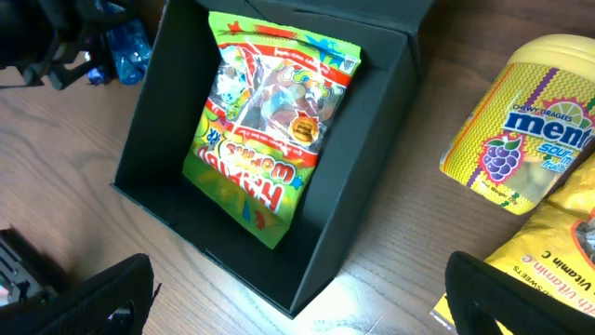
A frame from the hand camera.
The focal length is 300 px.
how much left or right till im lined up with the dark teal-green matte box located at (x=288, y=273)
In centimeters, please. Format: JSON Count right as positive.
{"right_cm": -0.5}
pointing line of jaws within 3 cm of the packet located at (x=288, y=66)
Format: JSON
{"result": false}
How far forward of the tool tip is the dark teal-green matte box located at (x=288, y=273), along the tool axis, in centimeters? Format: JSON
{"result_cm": 10.6}
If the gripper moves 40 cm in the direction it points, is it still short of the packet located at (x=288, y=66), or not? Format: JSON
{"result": false}
